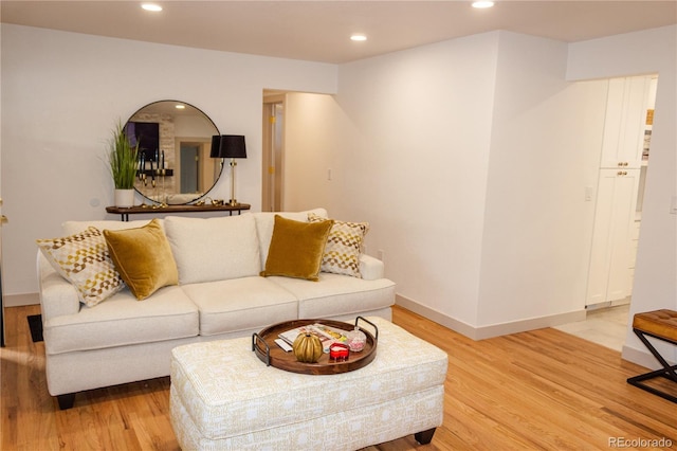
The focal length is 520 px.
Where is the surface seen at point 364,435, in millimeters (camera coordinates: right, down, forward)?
(116, 939, 2314)

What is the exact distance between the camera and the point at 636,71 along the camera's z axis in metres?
3.72

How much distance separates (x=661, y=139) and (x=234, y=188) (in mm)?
3769

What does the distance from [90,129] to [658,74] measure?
4559mm

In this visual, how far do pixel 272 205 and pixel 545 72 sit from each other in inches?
183

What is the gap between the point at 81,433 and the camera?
256 cm

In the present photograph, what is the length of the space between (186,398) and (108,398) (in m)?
1.08

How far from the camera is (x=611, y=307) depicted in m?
5.10

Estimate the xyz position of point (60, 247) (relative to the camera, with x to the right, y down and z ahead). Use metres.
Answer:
(-1.54, 0.12, 2.88)

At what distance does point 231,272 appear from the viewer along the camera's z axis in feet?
12.1

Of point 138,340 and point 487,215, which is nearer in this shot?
point 138,340

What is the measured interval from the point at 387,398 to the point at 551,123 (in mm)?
2845

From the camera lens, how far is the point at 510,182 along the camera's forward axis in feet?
13.3

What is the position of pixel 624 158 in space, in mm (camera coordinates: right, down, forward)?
(2582, -606, 4672)

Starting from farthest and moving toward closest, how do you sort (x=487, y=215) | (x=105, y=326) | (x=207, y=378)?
(x=487, y=215) → (x=105, y=326) → (x=207, y=378)

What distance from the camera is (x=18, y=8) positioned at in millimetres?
3678

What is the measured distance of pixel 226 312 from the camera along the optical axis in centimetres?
306

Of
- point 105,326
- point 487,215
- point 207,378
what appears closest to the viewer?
point 207,378

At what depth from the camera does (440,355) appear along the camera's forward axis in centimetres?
250

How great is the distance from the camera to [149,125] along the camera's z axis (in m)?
4.85

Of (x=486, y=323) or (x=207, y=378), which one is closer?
(x=207, y=378)

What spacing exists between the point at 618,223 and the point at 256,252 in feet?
11.0

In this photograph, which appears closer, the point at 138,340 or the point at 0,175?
the point at 138,340
